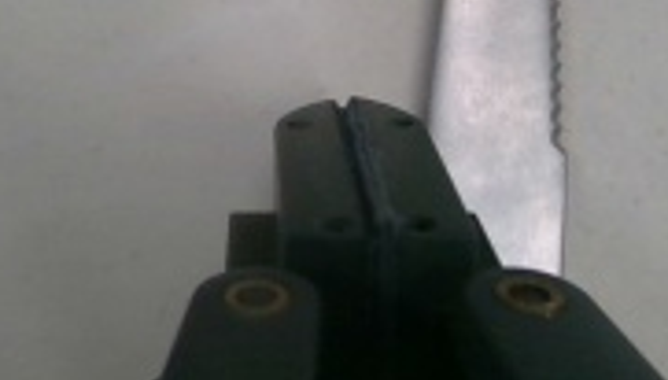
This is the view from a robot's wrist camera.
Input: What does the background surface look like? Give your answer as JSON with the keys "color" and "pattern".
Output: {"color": "light grey", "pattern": "plain"}
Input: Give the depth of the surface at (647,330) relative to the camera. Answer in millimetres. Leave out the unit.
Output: 120
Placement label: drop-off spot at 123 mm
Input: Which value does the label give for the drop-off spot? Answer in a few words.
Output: 123 mm
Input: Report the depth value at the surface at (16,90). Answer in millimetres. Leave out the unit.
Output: 124
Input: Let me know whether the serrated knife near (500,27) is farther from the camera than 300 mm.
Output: Nope.
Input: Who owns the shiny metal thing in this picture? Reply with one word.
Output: Unknown
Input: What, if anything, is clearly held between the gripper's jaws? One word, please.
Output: Nothing
